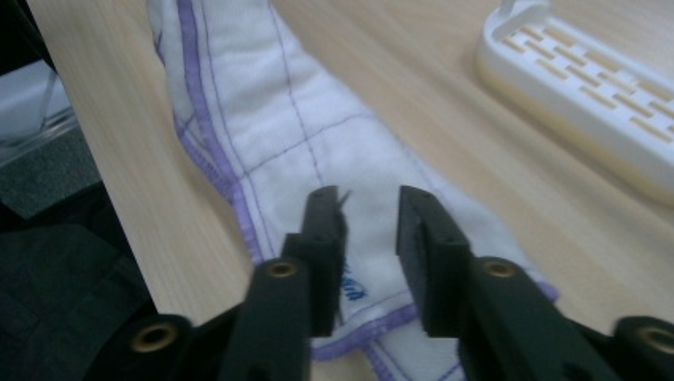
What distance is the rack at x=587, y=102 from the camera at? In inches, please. 7.2 inches.
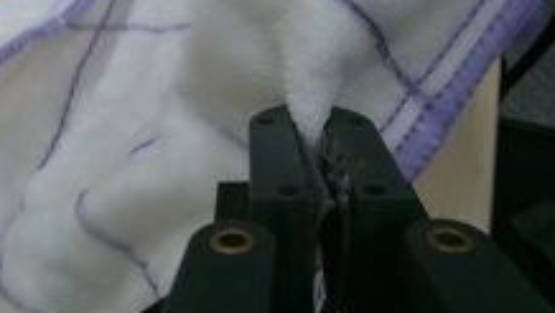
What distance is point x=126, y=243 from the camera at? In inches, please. 5.7 inches.
